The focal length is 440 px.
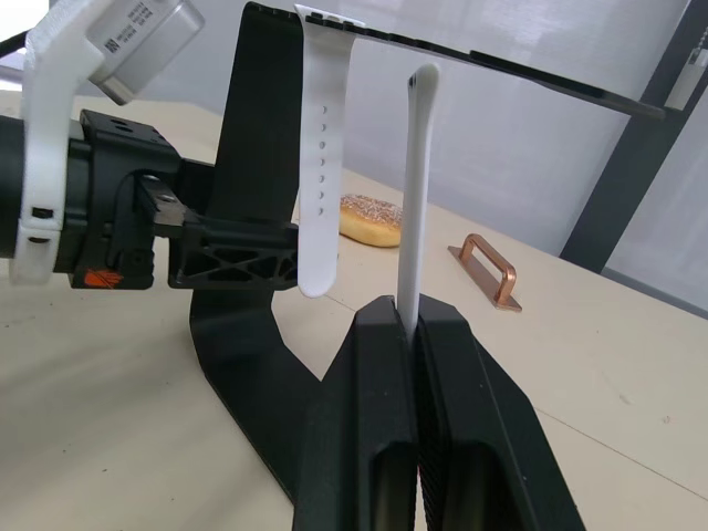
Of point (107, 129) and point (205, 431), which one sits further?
point (205, 431)

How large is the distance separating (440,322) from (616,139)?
31.11 inches

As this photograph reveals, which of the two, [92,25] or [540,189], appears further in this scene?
[540,189]

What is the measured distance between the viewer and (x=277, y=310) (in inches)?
11.57

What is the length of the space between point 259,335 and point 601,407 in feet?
0.801

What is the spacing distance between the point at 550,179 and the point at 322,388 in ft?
2.645

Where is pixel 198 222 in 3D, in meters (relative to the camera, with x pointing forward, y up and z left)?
(0.148, 0.013, 0.053)

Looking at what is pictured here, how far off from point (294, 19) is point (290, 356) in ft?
0.558

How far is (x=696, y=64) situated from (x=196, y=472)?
0.798 metres

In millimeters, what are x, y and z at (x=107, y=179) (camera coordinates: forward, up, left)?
(144, 27, 82)

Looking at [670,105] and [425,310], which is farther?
[670,105]

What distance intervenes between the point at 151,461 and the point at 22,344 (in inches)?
3.75

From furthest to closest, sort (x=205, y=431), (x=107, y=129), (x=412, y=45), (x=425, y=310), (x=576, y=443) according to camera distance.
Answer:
1. (x=576, y=443)
2. (x=205, y=431)
3. (x=107, y=129)
4. (x=412, y=45)
5. (x=425, y=310)

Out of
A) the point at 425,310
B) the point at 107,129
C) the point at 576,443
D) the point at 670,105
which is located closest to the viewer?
the point at 425,310

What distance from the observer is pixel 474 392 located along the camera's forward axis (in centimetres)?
6.5

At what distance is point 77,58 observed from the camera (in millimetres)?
125

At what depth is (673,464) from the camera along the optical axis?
10.61 inches

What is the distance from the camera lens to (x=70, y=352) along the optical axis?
0.212 m

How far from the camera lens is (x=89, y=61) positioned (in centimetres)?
12.6

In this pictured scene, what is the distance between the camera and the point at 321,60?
0.143 m

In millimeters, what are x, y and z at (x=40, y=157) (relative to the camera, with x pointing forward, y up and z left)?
(129, 31, 94)

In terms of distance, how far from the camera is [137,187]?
150mm

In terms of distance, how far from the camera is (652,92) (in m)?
0.652
